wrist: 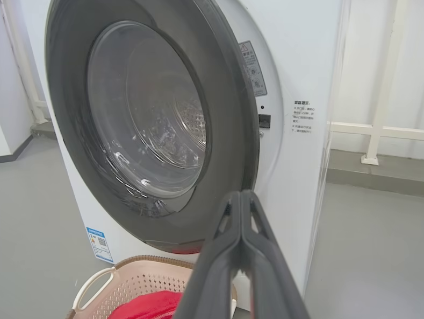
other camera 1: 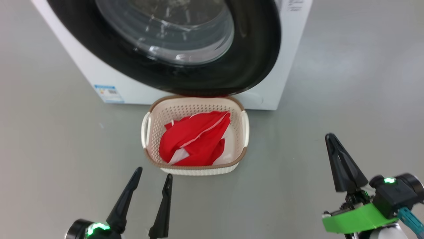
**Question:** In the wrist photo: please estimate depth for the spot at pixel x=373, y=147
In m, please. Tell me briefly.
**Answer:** Maybe 1.204 m.

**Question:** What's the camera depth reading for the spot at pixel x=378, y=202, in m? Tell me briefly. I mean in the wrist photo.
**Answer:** Roughly 1.039 m.

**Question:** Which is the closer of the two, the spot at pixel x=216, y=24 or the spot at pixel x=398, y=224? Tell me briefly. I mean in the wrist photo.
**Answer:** The spot at pixel x=216, y=24 is nearer the lens.

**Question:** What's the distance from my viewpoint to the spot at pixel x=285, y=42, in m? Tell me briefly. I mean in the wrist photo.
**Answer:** The camera is 0.365 m from the spot at pixel x=285, y=42.

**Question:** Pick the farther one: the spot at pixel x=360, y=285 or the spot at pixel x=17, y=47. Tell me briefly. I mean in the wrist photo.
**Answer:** The spot at pixel x=17, y=47 is deeper.

